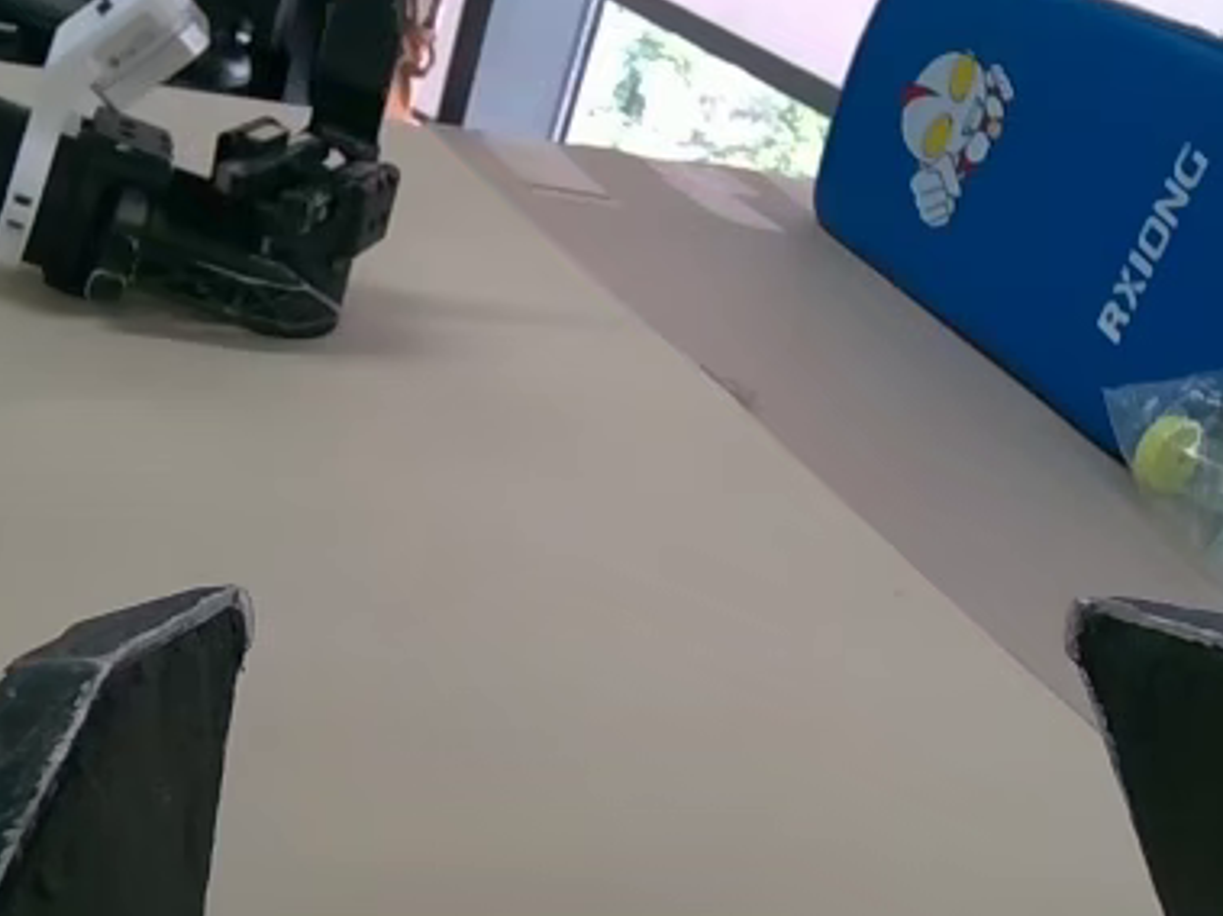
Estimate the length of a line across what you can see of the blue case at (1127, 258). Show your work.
Physical size ≈ 19.5 cm
Edges: (1074, 423), (1201, 33)
Size in the image = √((1201 − 1074)² + (423 − 33)²) = 410 px
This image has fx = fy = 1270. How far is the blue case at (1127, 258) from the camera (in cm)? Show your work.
Distance from the camera = focal length × physical size ÷ size in the image = 1270 × 19.5 ÷ 410 = 60.4 cm
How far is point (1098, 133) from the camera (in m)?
0.64
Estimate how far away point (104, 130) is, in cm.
43.1
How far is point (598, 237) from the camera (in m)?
0.69
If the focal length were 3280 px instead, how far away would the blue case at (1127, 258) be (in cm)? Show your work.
Distance from the camera = focal length × physical size ÷ size in the image = 3280 × 19.5 ÷ 410 = 156.0 cm
